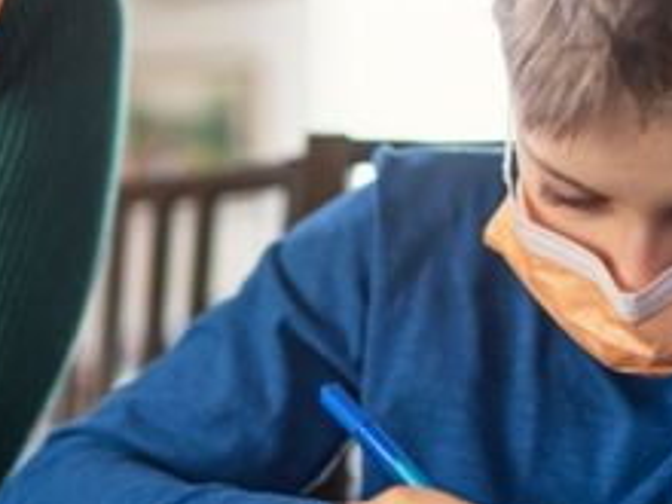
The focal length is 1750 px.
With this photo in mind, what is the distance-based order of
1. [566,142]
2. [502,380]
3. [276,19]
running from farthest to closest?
[276,19] > [502,380] > [566,142]

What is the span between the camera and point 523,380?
942 millimetres

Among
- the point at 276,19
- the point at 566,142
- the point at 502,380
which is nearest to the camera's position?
the point at 566,142

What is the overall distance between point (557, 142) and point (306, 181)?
1.08 feet

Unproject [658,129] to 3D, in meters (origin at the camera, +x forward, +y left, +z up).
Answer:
(0.79, -0.14, 0.05)

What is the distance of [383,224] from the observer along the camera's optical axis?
0.97 meters

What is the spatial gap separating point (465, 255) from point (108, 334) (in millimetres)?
807

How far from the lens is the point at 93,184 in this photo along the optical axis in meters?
1.10

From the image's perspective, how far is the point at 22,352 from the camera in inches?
40.4

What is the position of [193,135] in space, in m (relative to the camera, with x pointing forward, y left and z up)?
(5.25, 0.43, 0.35)

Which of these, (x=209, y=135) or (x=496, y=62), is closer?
(x=496, y=62)

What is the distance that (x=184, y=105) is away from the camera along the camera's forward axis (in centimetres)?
526

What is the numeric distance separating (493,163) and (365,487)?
0.66ft

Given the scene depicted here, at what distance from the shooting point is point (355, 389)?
0.97m

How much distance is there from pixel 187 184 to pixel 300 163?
0.43 m

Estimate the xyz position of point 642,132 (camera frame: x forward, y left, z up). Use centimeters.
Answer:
(79, -14, 5)

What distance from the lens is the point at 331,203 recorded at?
1.05 metres

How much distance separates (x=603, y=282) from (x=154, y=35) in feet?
15.1

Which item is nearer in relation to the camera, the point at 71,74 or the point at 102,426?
the point at 102,426

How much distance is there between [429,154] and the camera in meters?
1.01

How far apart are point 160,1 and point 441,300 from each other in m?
4.49

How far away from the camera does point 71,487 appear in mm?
850
